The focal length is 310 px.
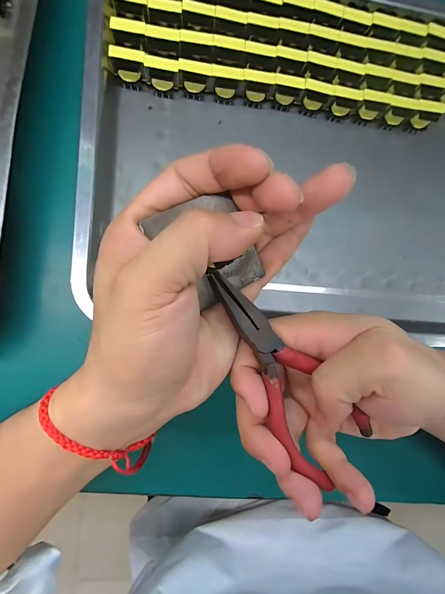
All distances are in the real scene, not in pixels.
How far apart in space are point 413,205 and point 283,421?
24.9cm

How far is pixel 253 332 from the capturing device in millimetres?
153

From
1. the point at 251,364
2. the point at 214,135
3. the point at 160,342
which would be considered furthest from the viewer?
the point at 214,135

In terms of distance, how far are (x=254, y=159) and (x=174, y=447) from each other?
238 millimetres

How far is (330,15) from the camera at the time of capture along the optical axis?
25.2 cm

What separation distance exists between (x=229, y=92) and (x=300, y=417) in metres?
0.252

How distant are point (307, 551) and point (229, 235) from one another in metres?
0.342

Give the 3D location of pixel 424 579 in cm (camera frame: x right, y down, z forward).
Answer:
(17.4, 24.3, 23.9)

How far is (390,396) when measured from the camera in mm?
132

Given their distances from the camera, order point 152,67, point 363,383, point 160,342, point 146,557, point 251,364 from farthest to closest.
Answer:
1. point 146,557
2. point 152,67
3. point 251,364
4. point 363,383
5. point 160,342

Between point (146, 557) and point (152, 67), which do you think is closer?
point (152, 67)

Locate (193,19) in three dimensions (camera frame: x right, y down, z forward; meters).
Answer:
(-0.020, -0.204, 0.244)

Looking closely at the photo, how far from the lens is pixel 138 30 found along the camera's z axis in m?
0.239

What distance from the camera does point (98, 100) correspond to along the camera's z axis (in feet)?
0.786

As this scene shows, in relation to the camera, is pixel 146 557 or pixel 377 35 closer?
pixel 377 35

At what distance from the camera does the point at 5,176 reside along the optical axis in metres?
0.219

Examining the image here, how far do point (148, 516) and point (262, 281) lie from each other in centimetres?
40.8

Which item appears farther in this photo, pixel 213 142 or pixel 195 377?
pixel 213 142

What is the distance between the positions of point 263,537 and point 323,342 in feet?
0.901

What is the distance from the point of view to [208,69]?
243 mm

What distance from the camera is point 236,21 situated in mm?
247

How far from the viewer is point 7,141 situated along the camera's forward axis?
0.220 m

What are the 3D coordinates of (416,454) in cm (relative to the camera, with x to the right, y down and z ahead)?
(19.0, 15.5, 27.9)
